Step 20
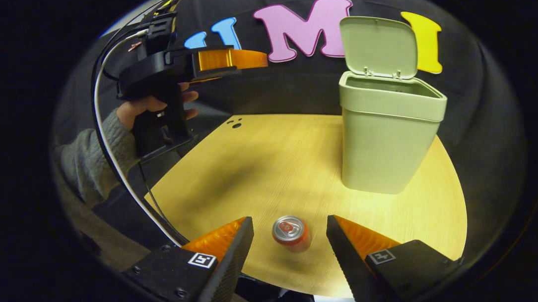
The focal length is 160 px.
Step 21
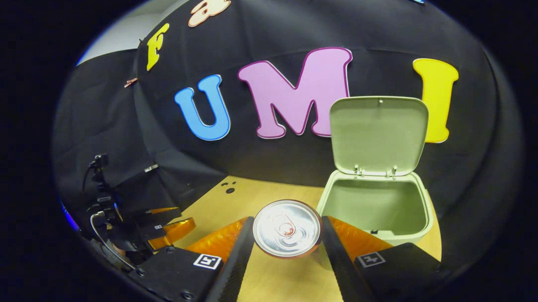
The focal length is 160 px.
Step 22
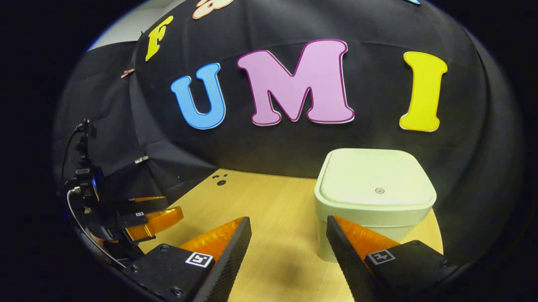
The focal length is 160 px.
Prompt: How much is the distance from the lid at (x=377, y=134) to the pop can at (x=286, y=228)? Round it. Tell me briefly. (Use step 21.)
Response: Around 24 centimetres.

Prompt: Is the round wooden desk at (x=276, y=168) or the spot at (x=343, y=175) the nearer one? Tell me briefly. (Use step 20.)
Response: The spot at (x=343, y=175) is closer to the camera.

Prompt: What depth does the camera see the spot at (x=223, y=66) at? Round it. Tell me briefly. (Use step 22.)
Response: Approximately 47 centimetres.

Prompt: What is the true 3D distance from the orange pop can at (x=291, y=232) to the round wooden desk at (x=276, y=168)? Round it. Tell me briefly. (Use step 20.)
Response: Best guess: 29 centimetres.

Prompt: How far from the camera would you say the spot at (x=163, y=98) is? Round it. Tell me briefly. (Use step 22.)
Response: Depth: 63 centimetres.

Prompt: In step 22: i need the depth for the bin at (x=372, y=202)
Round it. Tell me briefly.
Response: 16 centimetres.

